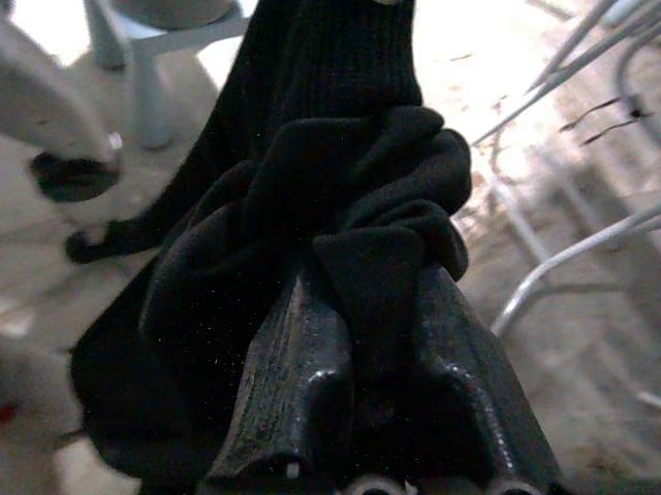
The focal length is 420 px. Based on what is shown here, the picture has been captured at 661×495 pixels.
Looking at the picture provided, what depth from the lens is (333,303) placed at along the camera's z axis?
6.4 cm

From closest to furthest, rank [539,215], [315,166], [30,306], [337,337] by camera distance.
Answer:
[337,337] → [315,166] → [30,306] → [539,215]

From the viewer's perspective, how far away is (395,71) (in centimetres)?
8.1

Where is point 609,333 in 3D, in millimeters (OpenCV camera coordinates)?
(684, 221, 1020)

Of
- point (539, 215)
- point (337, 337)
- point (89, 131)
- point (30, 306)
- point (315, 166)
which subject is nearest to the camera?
point (337, 337)

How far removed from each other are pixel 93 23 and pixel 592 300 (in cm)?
128.7

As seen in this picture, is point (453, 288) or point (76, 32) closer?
point (453, 288)

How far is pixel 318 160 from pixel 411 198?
0.019 metres

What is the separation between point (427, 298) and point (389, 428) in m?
0.022

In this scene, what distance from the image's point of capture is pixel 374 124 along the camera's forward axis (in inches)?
3.23

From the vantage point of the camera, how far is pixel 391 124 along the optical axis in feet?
0.268

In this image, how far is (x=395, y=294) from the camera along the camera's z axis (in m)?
0.065

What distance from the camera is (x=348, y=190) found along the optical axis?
0.270ft

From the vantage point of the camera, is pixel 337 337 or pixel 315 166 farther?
pixel 315 166

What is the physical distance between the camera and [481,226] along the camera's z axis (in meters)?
1.036

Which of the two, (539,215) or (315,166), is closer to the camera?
(315,166)

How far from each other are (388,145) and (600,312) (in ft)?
3.853

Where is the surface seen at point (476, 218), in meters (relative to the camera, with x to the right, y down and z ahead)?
(0.364, -0.062, 1.040)

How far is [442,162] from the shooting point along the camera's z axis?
3.22 inches

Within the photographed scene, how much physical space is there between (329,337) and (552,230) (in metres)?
1.174

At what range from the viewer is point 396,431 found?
6.7cm

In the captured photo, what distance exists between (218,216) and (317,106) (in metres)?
0.031

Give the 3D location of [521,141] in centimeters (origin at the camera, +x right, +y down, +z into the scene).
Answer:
(53.4, -28.3, 116.7)
